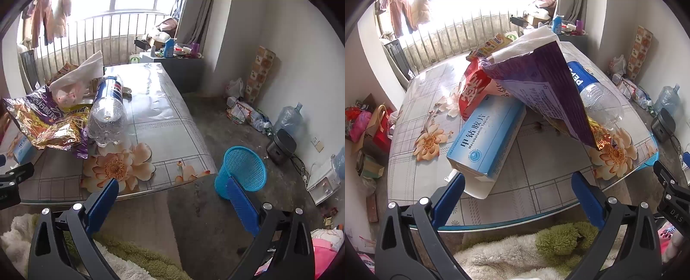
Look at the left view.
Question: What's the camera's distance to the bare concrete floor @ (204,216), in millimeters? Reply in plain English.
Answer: In this image, the depth of the bare concrete floor @ (204,216) is roughly 593 mm.

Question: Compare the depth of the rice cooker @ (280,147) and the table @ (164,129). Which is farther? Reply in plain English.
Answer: Ranking the rice cooker @ (280,147) and the table @ (164,129) by depth, the farther comes out as the rice cooker.

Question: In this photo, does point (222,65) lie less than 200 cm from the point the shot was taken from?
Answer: Yes

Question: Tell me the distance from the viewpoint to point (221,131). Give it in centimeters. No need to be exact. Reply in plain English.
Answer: In this image, the depth of point (221,131) is roughly 104 cm.

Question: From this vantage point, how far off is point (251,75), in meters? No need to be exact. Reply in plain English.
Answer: The distance between the lens and point (251,75) is 1.18 m.

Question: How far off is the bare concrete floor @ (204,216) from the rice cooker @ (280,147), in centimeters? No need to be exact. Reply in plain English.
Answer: The segment joining the rice cooker @ (280,147) and the bare concrete floor @ (204,216) has a length of 78 cm.

